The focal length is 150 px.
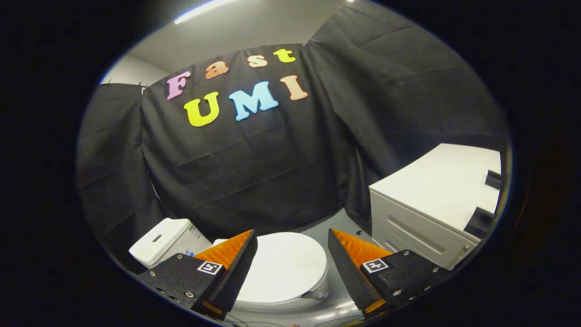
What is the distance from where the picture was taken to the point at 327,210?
126.6cm

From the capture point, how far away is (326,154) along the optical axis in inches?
48.02

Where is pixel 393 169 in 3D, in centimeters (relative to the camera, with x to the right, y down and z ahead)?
(63.4, 0.0, 81.3)

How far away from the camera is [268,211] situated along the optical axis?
1131mm

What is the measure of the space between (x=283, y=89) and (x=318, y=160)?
0.763 m

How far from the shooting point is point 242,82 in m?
1.032

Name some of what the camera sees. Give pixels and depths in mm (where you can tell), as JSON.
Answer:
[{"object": "toilet", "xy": [281, 272]}, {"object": "black cloth wall", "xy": [245, 168], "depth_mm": 1074}, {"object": "white cabinet", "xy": [427, 214]}, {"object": "grey floor", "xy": [338, 309]}]

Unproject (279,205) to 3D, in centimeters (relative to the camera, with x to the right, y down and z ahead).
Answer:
(-12.5, 33.1, 114.7)

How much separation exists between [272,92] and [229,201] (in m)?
1.079

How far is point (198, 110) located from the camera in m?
0.974

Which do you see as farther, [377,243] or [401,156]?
[401,156]

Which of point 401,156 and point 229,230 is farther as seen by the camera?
point 229,230

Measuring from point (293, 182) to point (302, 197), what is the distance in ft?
0.519

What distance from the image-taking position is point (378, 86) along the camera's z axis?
68.5cm

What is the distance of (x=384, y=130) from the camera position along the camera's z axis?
2.629ft

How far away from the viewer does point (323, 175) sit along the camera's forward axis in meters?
1.228

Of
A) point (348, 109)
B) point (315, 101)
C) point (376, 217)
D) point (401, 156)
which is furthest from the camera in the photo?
point (315, 101)

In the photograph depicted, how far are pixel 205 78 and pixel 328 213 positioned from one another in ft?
6.230
